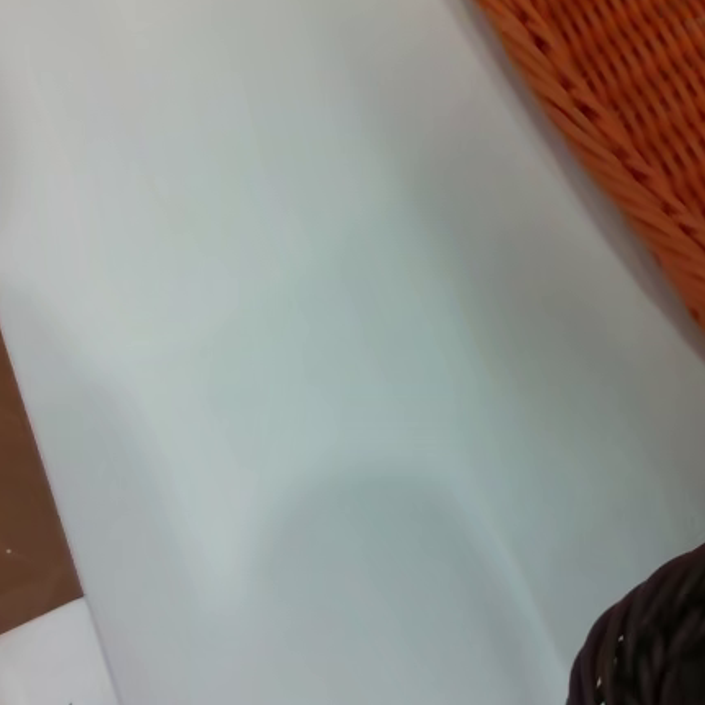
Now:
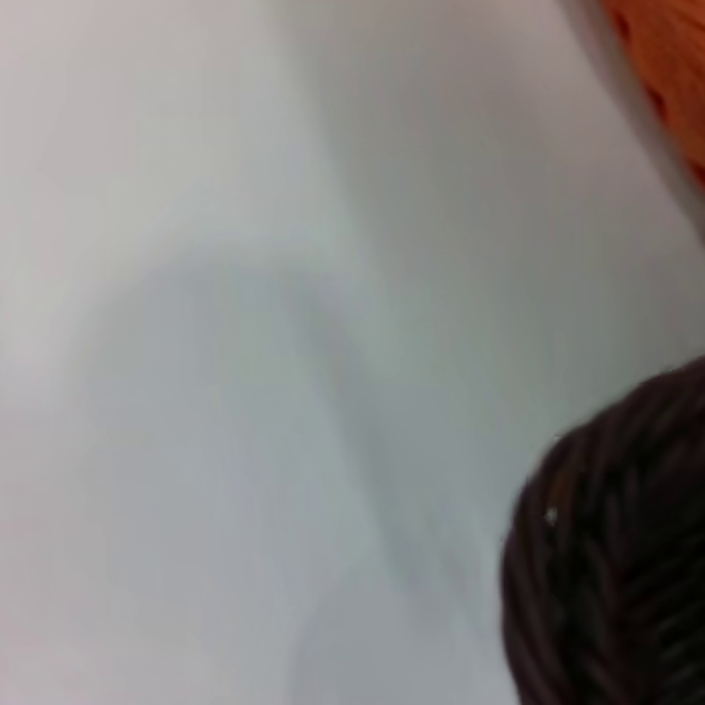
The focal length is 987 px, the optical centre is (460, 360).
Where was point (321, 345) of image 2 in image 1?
[439, 540]
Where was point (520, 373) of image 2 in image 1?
[605, 548]
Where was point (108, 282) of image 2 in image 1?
[274, 505]
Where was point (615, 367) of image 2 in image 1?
[686, 536]
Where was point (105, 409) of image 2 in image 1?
[277, 607]
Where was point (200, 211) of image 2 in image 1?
[339, 442]
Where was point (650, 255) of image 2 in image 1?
out of view
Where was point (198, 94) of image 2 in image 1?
[332, 351]
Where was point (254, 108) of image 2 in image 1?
[374, 357]
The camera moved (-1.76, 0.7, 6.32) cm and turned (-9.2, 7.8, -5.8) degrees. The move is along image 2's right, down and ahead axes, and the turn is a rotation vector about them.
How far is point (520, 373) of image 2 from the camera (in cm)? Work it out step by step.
In image 1: (605, 548)
Lens distortion: small
Without the rotation = (605, 548) rotated by (9.2, -7.8, 5.8) degrees = (457, 393)
Shift in x = 457 - 520 = -63 px
Pixels from centre = 457 - 460 = -3 px
Depth = (focal length · move right - pixels from centre · move ahead) / shift = (987 · (-1.76) - (-3) · 6.32) / (-63) = (-1737.12 - (-18.96)) / (-63) = -1718.16 / (-63) = 27.3 cm
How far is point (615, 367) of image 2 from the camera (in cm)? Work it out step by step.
In image 1: (686, 536)
Lens distortion: small
Without the rotation = (686, 536) rotated by (9.2, -7.8, 5.8) degrees = (535, 388)
Shift in x = 535 - 615 = -80 px
Pixels from centre = 535 - 460 = 75 px
Depth = (focal length · move right - pixels from centre · move ahead) / shift = (987 · (-1.76) - 75 · 6.32) / (-80) = (-1737.12 - 474) / (-80) = -2211.12 / (-80) = 27.6 cm
